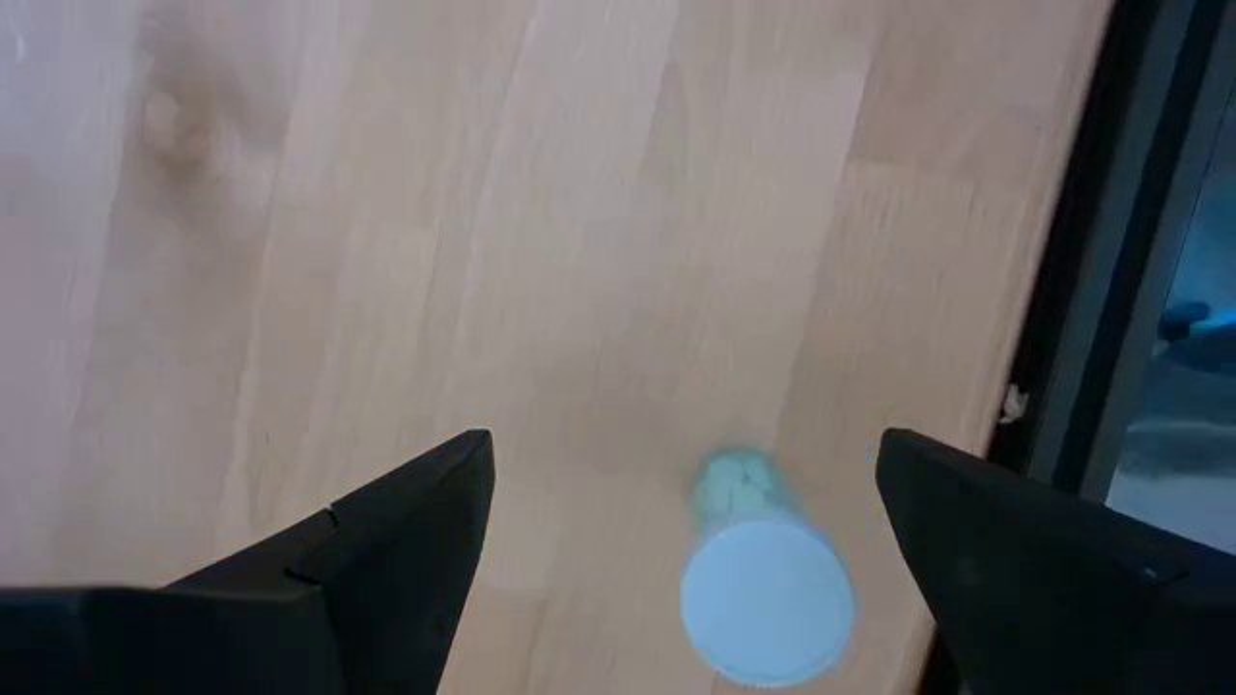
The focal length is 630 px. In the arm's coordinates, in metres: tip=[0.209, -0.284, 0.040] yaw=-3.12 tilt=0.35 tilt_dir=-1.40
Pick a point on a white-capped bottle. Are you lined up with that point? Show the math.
White-capped bottle: pixel (763, 580)
Where the gripper would land: (675, 428)
Error right in the image ≈ 0.012 m
Error up in the image ≈ -0.016 m
Image right, in the arm's axes = (cos(yaw), sin(yaw)) = (cos(-3.12), sin(-3.12)) = (-1.000, -0.022)
Image up, in the arm's axes = (-sin(yaw), cos(yaw)) = (0.022, -1.000)
Move = error right · image right + error up · image up = 0.012 · (-1.000, -0.022) + (-0.016) · (0.022, -1.000) = (-0.012, 0.016) m
New position = tip + move = (0.209, -0.284) + (-0.012, 0.016) = (0.197, -0.268) m
Length of the move = √((-0.012)² + 0.016²) = 0.02000 m
Lined up (within 0.02 m)? 0.02000 ≥ 0.02, so no
